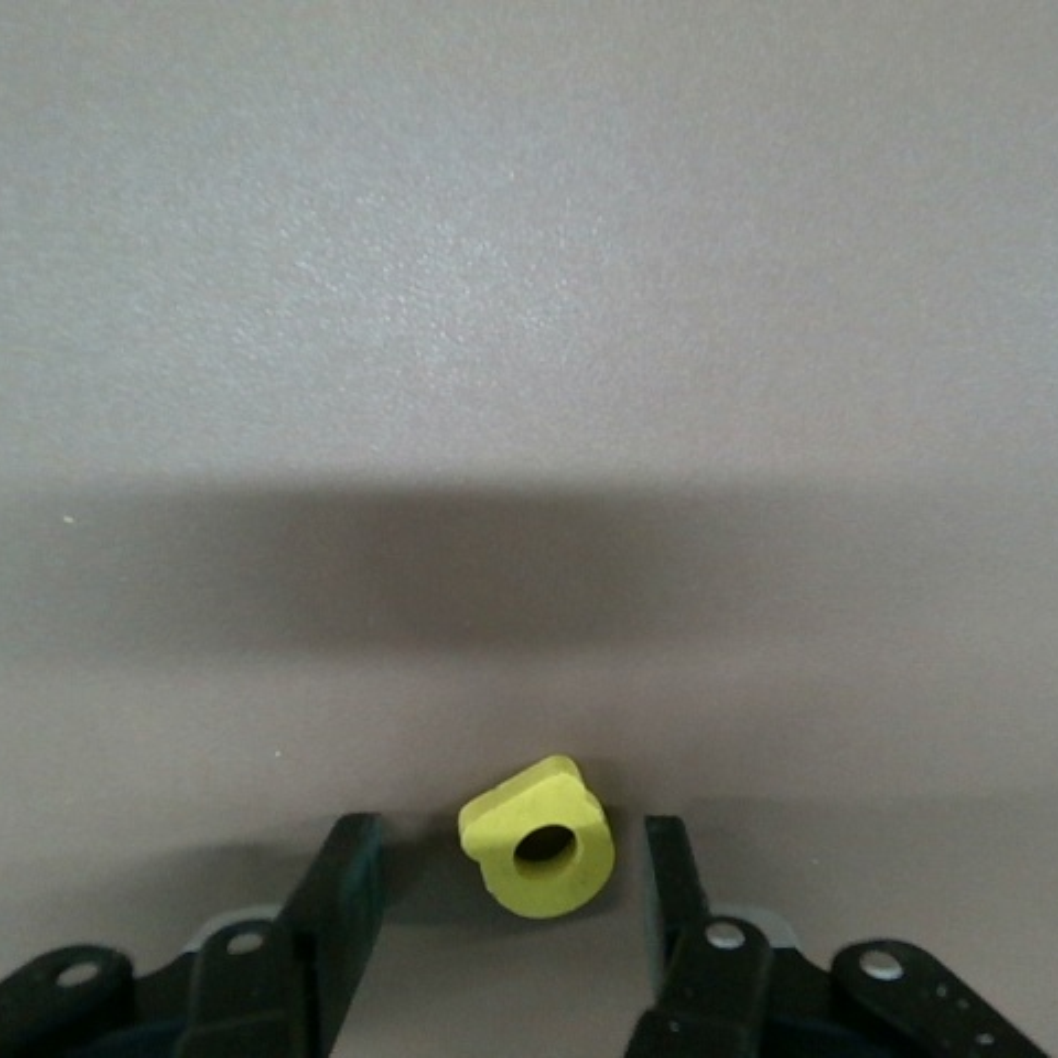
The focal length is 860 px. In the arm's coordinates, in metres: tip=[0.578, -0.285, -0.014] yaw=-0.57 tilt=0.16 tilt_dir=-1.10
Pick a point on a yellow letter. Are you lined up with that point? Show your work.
Yellow letter: pixel (538, 845)
Where the gripper would land: (510, 861)
Offset right in the picture: about 0.004 m
Offset up in the picture: about 0.006 m
Picture right, in the arm's axes = (cos(yaw), sin(yaw)) = (cos(-0.57), sin(-0.57)) = (0.842, -0.540)
Picture up, in the arm's axes = (-sin(yaw), cos(yaw)) = (0.540, 0.842)
Move = offset right * picture right + offset up * picture up = 0.004 * (0.842, -0.540) + 0.006 * (0.540, 0.842) = (0.007, 0.003) m
Goal = tip + move = (0.578, -0.285) + (0.007, 0.003) = (0.585, -0.282) m
Length of the move = sqrt(0.007^2 + 0.003^2) = 0.008 m
Lined up (within 0.02 m)? 0.008 < 0.02, so yes
